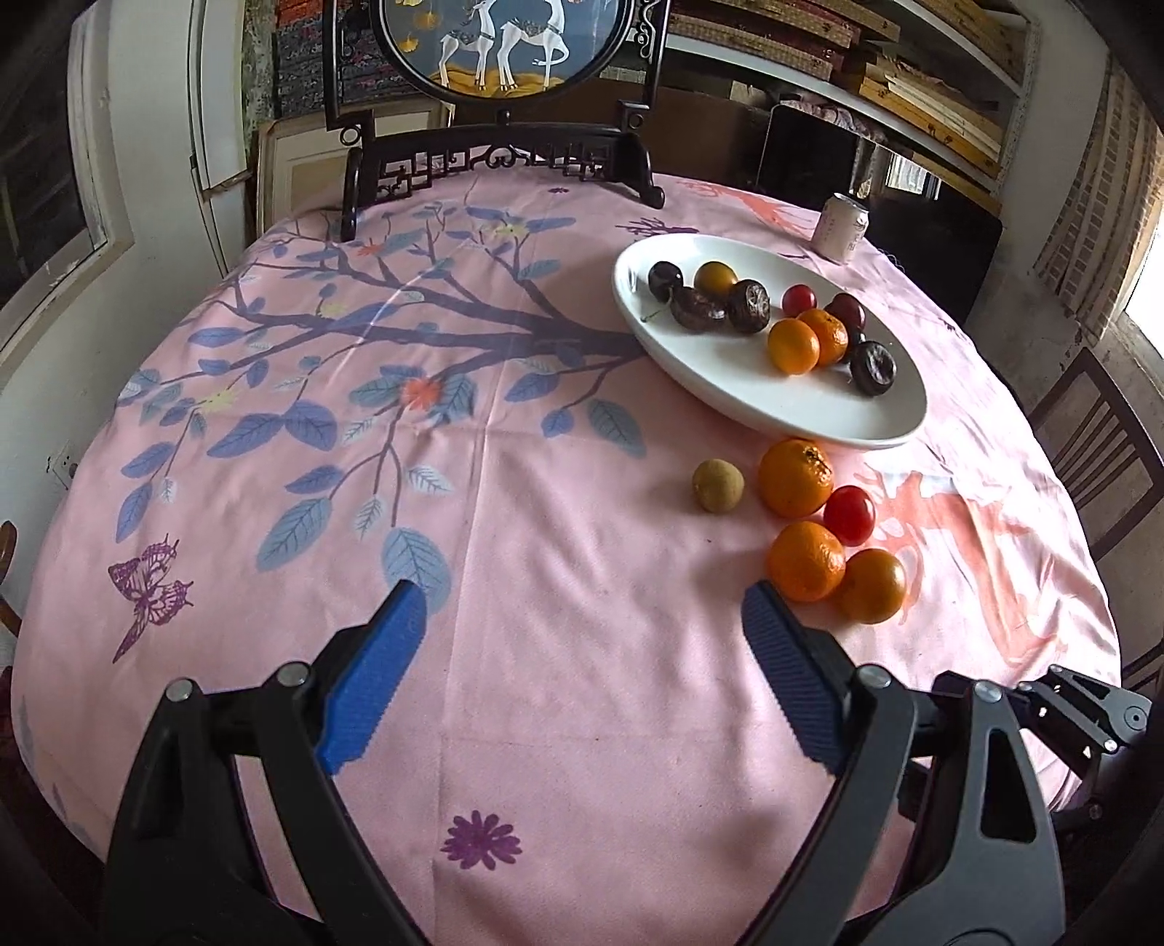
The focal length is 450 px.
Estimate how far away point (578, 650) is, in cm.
16.4
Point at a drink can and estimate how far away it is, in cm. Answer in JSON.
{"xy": [842, 229], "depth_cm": 45.2}
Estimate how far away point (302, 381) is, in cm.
23.9
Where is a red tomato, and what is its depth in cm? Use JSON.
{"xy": [850, 515], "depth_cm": 19.6}
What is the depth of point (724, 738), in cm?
14.4
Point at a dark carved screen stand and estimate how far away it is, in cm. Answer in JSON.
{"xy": [500, 158], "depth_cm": 44.8}
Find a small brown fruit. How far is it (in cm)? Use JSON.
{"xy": [717, 486], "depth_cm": 20.3}
